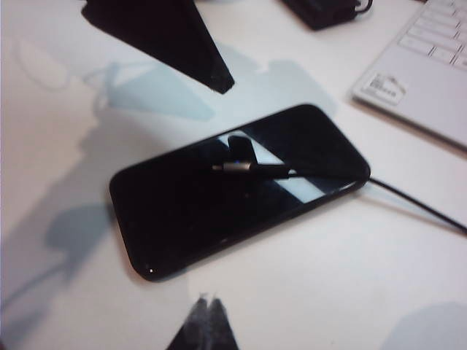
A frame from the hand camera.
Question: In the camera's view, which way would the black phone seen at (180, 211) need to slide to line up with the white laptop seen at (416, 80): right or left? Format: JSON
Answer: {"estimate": "right"}

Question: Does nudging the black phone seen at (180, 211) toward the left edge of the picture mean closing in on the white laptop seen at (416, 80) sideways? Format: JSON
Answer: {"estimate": "no"}

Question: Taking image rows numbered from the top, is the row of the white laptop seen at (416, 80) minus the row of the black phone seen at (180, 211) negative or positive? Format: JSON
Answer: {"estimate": "negative"}

